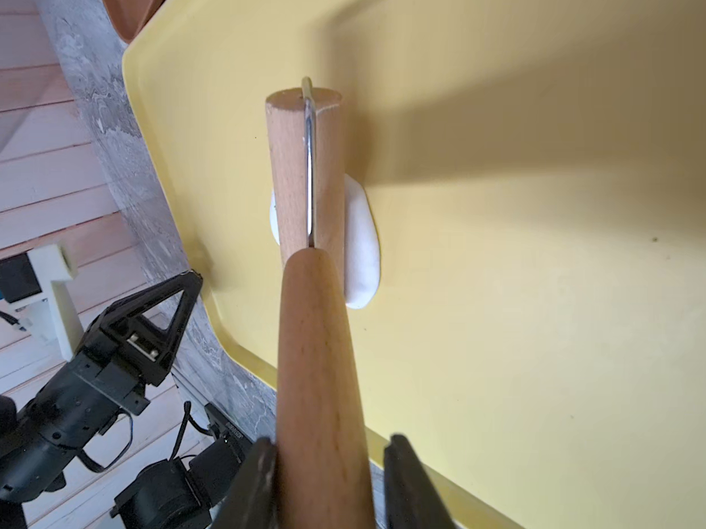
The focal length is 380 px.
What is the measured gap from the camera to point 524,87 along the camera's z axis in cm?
11.0

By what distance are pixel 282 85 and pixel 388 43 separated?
7.0 centimetres

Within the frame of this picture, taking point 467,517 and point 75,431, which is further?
point 75,431

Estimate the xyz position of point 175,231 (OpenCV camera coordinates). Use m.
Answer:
(-0.197, -0.034, 0.409)

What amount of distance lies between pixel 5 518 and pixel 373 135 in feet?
1.221

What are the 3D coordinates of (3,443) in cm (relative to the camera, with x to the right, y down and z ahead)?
(-25.1, 11.9, 26.9)

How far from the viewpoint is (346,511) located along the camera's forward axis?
73 mm

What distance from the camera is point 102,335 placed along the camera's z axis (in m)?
0.281

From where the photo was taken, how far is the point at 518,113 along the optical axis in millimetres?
114

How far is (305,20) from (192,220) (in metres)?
0.238

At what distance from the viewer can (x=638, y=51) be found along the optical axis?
0.090 m

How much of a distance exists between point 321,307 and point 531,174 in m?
0.075

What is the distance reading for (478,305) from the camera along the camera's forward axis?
0.505 ft

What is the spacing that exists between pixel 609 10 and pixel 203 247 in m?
0.334

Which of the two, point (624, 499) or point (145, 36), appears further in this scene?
point (145, 36)

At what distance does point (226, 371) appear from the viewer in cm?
46.9

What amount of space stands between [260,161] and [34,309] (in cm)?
20.3

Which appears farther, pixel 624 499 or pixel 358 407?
pixel 624 499

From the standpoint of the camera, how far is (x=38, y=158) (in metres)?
0.577

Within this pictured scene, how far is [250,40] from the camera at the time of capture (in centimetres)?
18.7

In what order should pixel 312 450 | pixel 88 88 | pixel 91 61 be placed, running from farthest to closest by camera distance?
pixel 88 88
pixel 91 61
pixel 312 450

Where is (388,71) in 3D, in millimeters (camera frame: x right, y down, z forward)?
(13, -67, 139)

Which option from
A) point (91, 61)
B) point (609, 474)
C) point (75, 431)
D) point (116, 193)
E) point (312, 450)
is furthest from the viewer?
point (116, 193)
